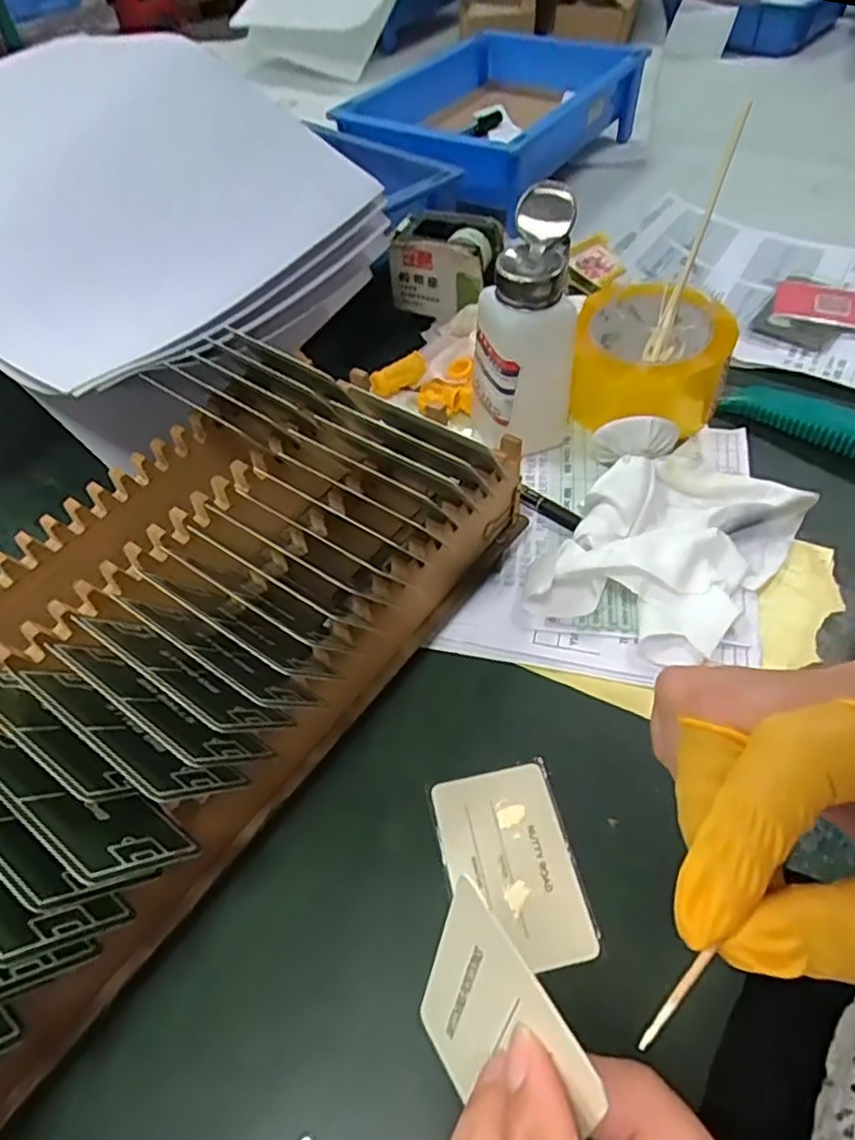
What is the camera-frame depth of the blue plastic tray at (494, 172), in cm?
65.9
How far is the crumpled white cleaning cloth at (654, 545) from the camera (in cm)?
39.1
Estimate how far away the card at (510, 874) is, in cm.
30.0
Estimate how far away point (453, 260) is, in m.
0.502
